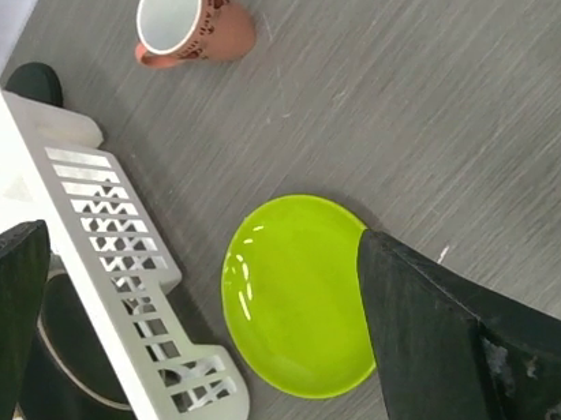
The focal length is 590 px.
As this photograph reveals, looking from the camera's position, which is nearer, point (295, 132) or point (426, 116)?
point (426, 116)

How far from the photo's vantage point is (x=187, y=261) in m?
0.545

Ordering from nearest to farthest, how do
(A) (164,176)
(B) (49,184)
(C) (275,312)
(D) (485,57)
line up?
(D) (485,57)
(B) (49,184)
(C) (275,312)
(A) (164,176)

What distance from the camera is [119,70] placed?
0.598 metres

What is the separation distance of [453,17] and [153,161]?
0.988ft

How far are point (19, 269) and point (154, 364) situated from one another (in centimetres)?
31.0

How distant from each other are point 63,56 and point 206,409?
433mm

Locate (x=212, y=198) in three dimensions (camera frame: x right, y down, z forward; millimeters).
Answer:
(-63, -11, 530)

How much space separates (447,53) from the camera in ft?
1.375

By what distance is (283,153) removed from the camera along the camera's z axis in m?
0.490

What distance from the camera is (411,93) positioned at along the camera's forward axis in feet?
1.422

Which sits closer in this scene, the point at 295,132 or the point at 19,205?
the point at 295,132

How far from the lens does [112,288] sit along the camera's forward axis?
432 millimetres

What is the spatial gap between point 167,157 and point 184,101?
2.22 inches

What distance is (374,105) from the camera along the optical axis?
0.448 metres

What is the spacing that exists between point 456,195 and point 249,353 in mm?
202

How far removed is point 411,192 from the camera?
1.424 feet

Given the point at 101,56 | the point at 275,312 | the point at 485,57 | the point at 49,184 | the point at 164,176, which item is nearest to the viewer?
the point at 485,57

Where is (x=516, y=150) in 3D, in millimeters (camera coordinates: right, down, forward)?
(150, -39, 397)

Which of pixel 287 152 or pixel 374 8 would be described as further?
pixel 287 152

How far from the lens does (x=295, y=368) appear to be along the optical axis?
1.533 feet

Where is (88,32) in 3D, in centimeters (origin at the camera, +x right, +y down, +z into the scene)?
(-21.4, -19.8, 62.6)
